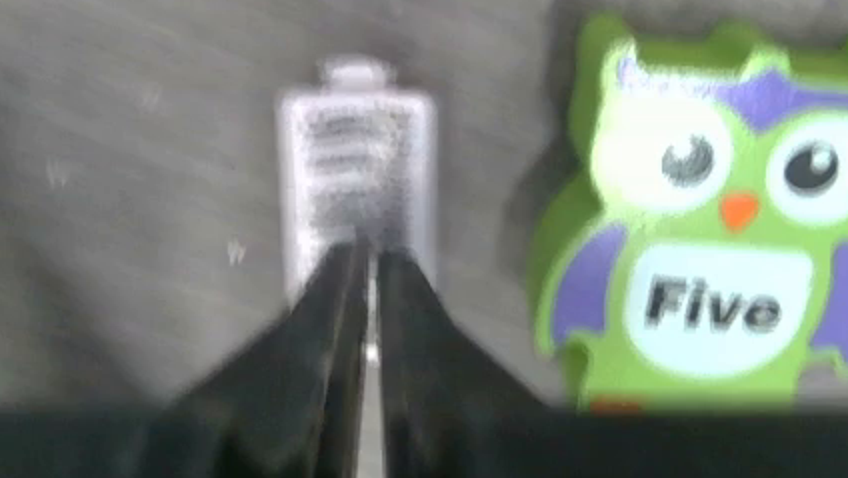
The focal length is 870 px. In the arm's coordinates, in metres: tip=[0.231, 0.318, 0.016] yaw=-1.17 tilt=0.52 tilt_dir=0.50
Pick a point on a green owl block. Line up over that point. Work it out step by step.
Green owl block: at (703, 281)
Spot straight below the gripper: (371, 245)
Gap right in the image ≈ 0.053 m
Gap up in the image ≈ 0.004 m
Image right, in the arm's axes = (cos(yaw), sin(yaw)) = (cos(-1.17), sin(-1.17)) = (0.390, -0.921)
Image up, in the arm's axes = (-sin(yaw), cos(yaw)) = (0.921, 0.390)
Move = gap right × image right + gap up × image up = 0.053 × (0.390, -0.921) + 0.004 × (0.921, 0.390) = (0.024, -0.047) m
New position = tip + move = (0.231, 0.318) + (0.024, -0.047) = (0.255, 0.271) m
Length of the move = √(0.024² + (-0.047)²) = 0.053 m
Lined up before moving (within 0.02 m)? 0.053 ≥ 0.02, so no
